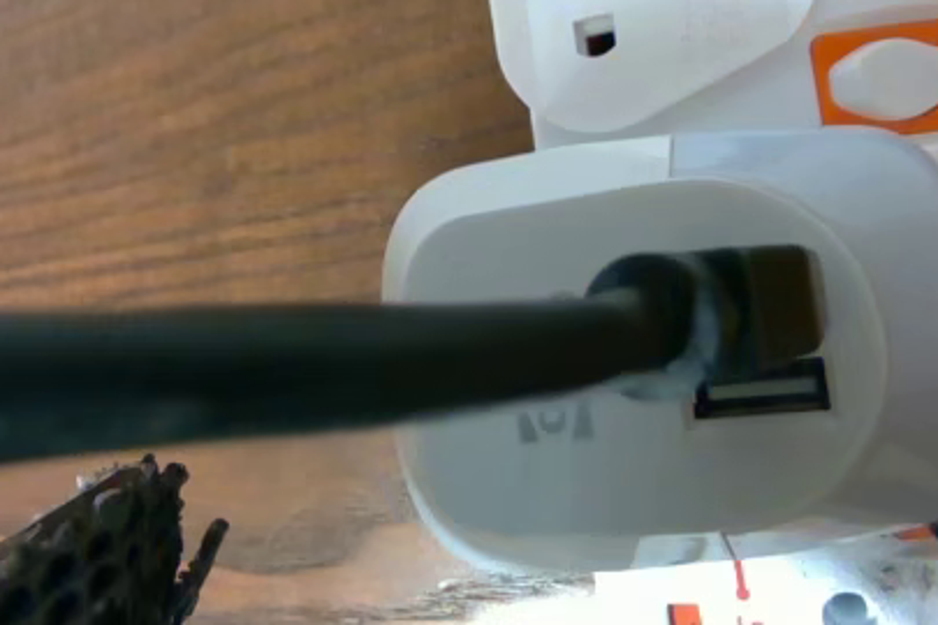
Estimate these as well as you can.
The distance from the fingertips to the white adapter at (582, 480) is 1.8 cm.
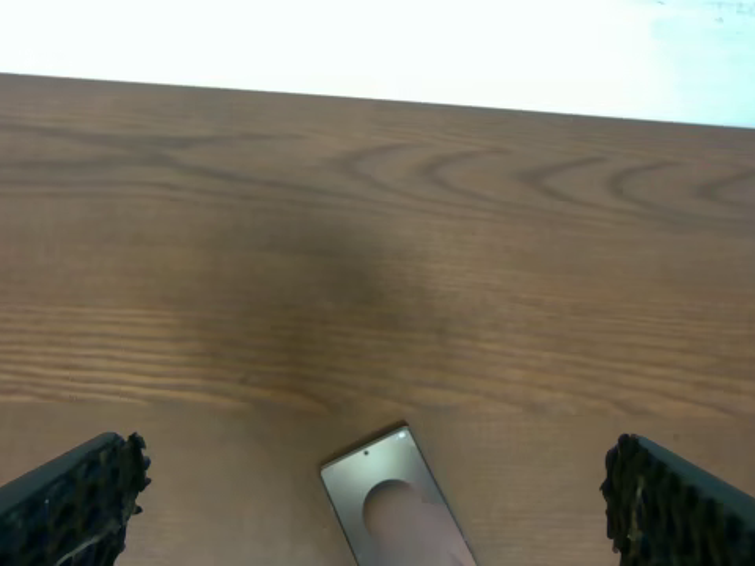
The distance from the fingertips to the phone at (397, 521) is 30.1 cm.
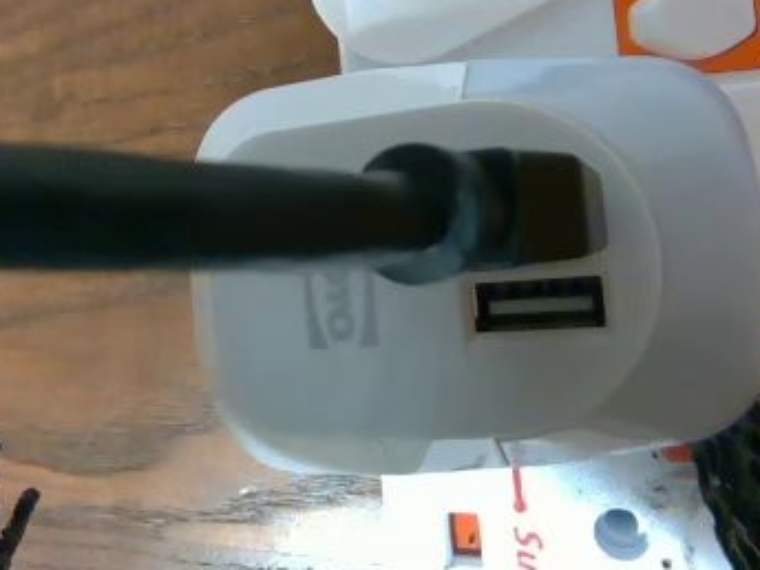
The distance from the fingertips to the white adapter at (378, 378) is 2.3 cm.
